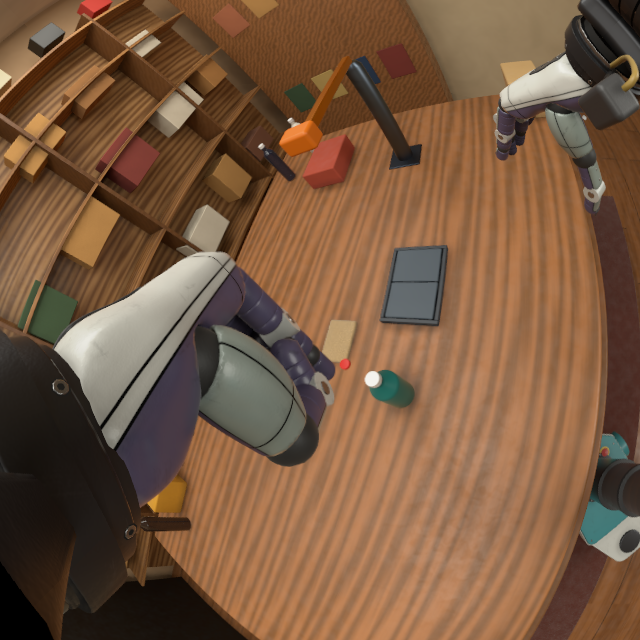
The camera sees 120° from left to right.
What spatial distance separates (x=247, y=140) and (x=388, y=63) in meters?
1.305

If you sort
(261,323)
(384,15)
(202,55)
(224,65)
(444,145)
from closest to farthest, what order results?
(261,323)
(444,145)
(384,15)
(202,55)
(224,65)

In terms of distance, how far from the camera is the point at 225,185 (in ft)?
6.513

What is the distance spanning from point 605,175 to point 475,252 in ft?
5.457

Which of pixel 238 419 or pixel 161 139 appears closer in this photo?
pixel 238 419

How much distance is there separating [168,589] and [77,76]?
3874mm

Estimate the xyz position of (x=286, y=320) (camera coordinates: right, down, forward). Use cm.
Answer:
(-1.6, 0.0, 14.5)

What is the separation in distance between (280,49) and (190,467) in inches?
116.34

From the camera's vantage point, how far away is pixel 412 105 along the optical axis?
6.816 feet

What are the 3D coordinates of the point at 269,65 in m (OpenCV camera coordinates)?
(-0.438, -2.209, 1.984)

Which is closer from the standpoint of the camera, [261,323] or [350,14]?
[261,323]

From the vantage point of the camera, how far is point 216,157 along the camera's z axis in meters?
2.105

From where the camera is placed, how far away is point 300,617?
62.7 cm

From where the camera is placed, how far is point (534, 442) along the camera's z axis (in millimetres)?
545

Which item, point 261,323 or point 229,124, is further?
point 229,124

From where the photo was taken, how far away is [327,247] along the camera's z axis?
1175 millimetres

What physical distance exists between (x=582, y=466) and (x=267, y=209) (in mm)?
1694

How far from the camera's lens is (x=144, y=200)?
1696 mm

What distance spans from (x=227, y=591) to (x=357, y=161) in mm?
1912

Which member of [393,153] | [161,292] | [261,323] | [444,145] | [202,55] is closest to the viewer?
[161,292]

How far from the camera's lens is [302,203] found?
140.0 centimetres

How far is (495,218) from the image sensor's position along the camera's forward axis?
31.90 inches

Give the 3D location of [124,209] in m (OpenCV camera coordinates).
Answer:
(-1.167, -0.660, 1.485)
